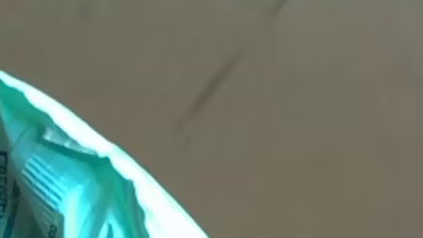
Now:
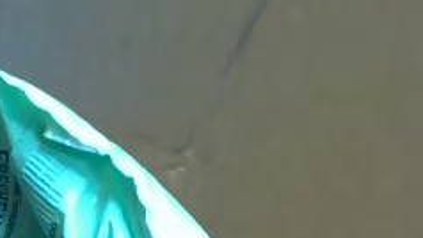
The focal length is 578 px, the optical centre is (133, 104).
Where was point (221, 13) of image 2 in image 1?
[186, 81]
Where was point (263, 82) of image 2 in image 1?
[211, 148]
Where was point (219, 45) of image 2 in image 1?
[179, 108]
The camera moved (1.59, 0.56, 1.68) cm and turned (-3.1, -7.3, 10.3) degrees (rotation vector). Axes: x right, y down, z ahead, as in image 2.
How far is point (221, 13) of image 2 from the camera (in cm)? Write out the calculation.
Match in image 1: (186, 81)
Lens distortion: small
With the camera's turn undone = (186, 81) rotated by (3.1, 7.3, -10.3) degrees = (254, 33)
Shift in x = 254 - 221 = 33 px
Pixels from centre = 254 - 133 = 121 px
Depth = (focal length × move right - pixels from centre × move ahead) / shift = (578 × 1.59 - 121 × 1.68) / 33 = (919.02 - 203.28) / 33 = 715.74 / 33 = 21.7 cm
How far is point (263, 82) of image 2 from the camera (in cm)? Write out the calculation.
Match in image 1: (211, 148)
Lens distortion: small
With the camera's turn undone = (211, 148) rotated by (3.1, 7.3, -10.3) degrees = (291, 96)
Shift in x = 291 - 263 = 28 px
Pixels from centre = 291 - 133 = 158 px
Depth = (focal length × move right - pixels from centre × move ahead) / shift = (578 × 1.59 - 158 × 1.68) / 28 = (919.02 - 265.44) / 28 = 653.58 / 28 = 23.3 cm
